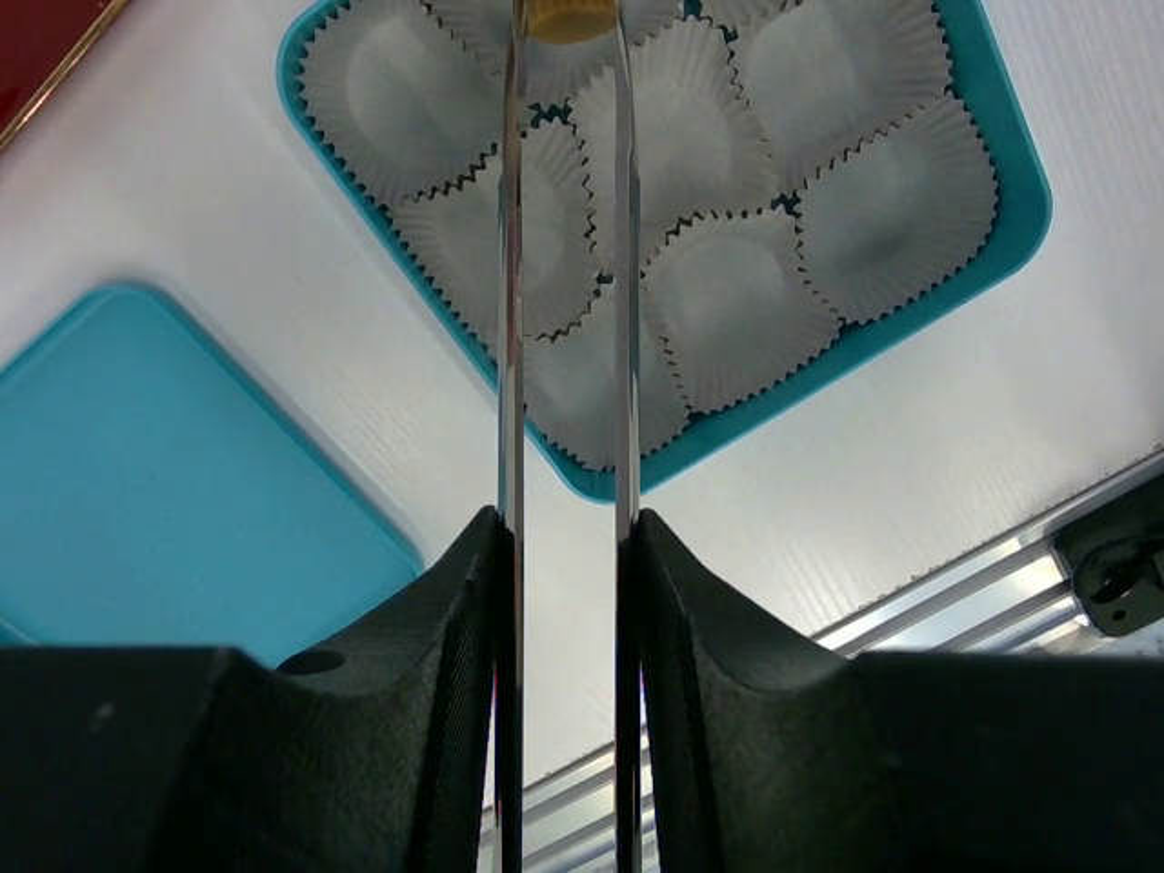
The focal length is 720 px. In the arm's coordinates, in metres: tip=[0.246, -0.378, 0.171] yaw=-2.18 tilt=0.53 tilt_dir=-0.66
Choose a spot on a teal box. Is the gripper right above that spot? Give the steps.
Teal box: at (979, 73)
Going straight down, the gripper lands at: (558, 369)
Offset right in the picture ≈ 0.130 m
Offset up in the picture ≈ 0.100 m
Picture right, in the arm's axes = (cos(yaw), sin(yaw)) = (cos(-2.18), sin(-2.18)) = (-0.572, -0.820)
Picture up, in the arm's axes = (-sin(yaw), cos(yaw)) = (0.820, -0.572)
Move = offset right × picture right + offset up × picture up = 0.130 × (-0.572, -0.820) + 0.100 × (0.820, -0.572) = (0.008, -0.164) m
Target = tip + move = (0.246, -0.378) + (0.008, -0.164) = (0.254, -0.542) m
Distance to move = √(0.008² + (-0.164)²) = 0.164 m
Lined up (within 0.02 m)? 0.164 ≥ 0.02, so no
